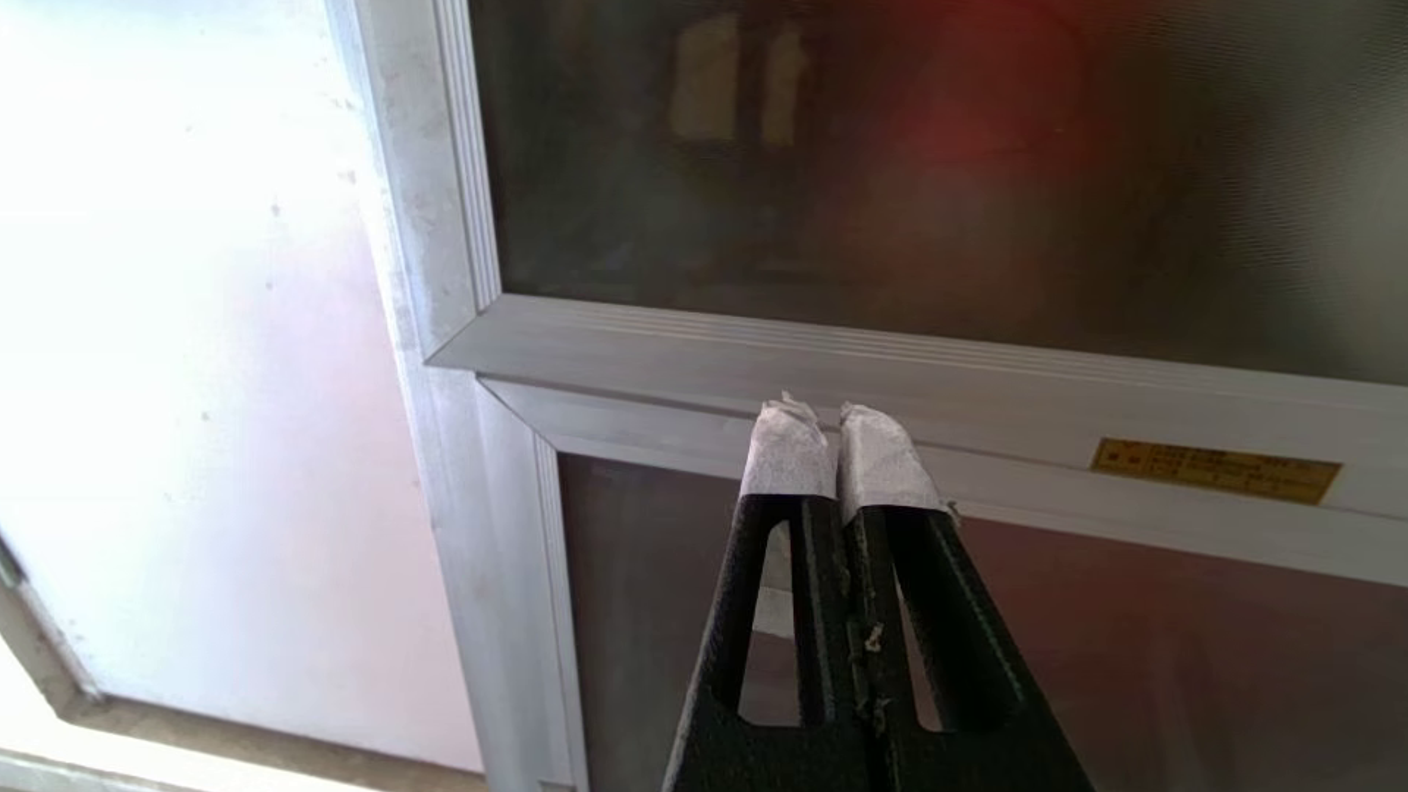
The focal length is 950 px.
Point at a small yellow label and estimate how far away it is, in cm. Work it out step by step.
Pixel: (1216, 471)
Endpoints: (1092, 458), (1331, 485)
Apparent size = sqrt((1331 - 1092)^2 + (485 - 458)^2) = 241 px
True size: about 9.0 cm
Distance = focal length * true size / apparent size = 950 * 9.0 / 241 = 35.5 cm
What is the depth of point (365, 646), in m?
0.937
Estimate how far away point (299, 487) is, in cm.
80.3
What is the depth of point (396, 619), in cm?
89.6
